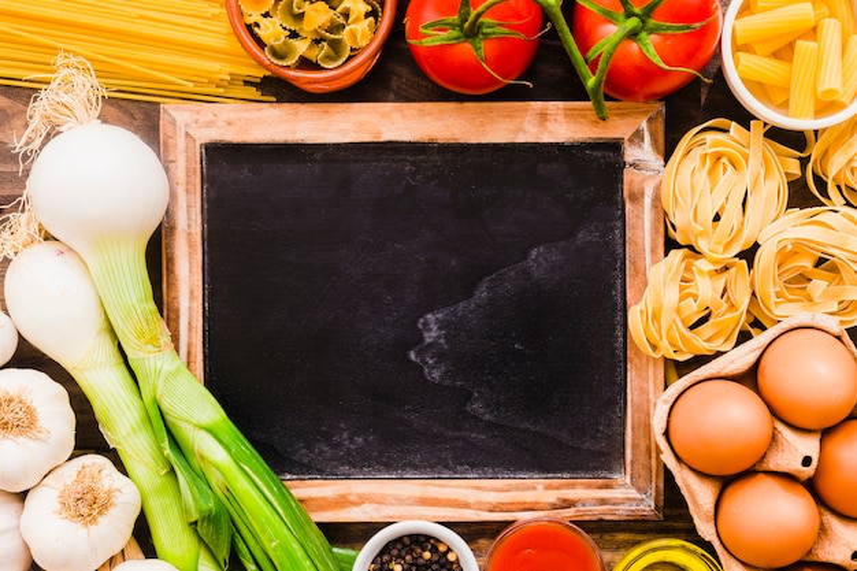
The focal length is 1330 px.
200mm of clearance, enough for the wooden frame of chalkboard at pixel (538, 241)? Yes or no?
Answer:
No
camera to the wooden frame of chalkboard at pixel (538, 241) distance pls
A rough figure will do.
Answer:
Measured from the camera, the wooden frame of chalkboard at pixel (538, 241) is 630mm away.
The brown egg at pixel (719, 427) width? A rough figure will do.
Answer:
Measured across, the brown egg at pixel (719, 427) comes to 46mm.
